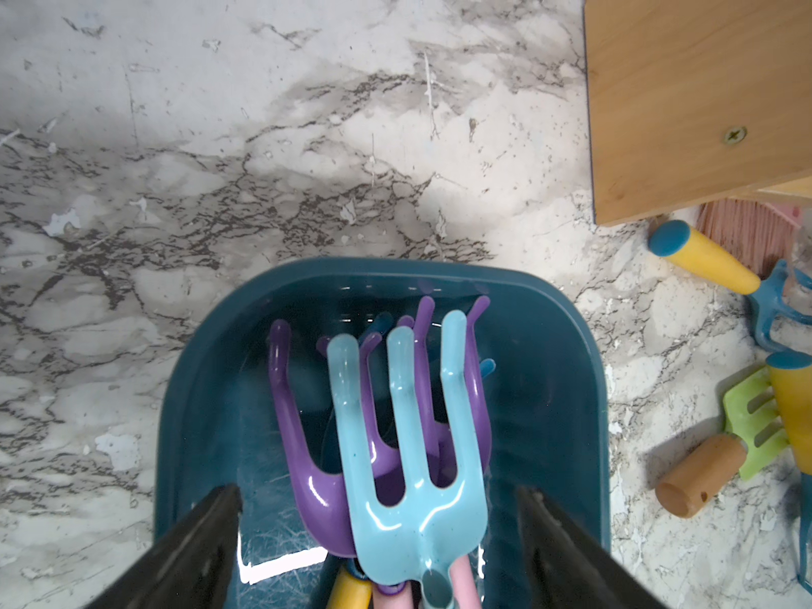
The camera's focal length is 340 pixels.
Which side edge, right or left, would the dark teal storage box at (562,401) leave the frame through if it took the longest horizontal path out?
Left.
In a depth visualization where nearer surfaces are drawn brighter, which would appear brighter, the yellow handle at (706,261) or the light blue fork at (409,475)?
The light blue fork.
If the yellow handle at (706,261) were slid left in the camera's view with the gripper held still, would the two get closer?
Yes.
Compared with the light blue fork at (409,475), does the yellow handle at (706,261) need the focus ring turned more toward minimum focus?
No.
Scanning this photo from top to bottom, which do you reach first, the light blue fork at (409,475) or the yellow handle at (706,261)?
The yellow handle.
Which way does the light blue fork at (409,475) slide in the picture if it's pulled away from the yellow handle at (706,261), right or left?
Left.
